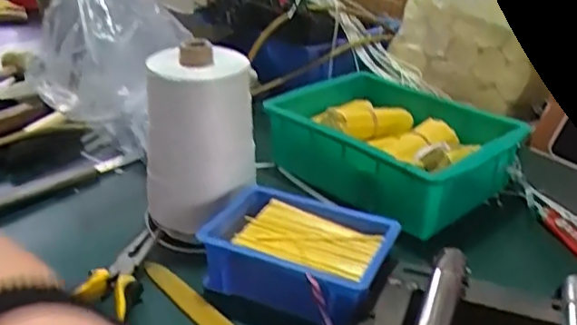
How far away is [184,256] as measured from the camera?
54.4 centimetres

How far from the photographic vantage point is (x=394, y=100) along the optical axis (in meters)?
0.755

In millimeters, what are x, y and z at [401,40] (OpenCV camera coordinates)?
(165, -178, 869)

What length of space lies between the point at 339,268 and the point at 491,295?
0.394 feet

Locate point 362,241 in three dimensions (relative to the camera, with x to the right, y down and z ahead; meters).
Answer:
(0.061, 0.065, 0.493)

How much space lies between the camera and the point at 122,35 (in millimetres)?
548

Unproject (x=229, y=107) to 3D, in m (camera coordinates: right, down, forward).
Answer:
(-0.051, -0.048, 0.521)

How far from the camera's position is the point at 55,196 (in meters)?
0.608

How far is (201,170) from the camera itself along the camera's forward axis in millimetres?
555

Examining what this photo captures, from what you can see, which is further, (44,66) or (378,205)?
(44,66)

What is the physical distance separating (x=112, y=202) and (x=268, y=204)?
0.632 ft

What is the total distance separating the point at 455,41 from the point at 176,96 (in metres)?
0.420

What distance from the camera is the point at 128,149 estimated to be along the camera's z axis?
68.1cm

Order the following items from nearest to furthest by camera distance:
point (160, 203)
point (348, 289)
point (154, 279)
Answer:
point (348, 289) < point (154, 279) < point (160, 203)

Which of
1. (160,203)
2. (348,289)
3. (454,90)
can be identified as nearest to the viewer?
(348,289)

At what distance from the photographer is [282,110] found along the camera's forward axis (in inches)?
25.92

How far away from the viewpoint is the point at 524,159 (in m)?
0.628

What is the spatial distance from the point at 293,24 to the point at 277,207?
1.200 ft

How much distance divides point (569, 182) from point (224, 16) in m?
0.509

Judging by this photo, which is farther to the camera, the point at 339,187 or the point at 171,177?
the point at 339,187

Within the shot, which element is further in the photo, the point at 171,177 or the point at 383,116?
the point at 383,116

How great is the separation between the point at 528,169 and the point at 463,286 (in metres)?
0.225

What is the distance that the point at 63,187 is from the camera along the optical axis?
61.4 centimetres
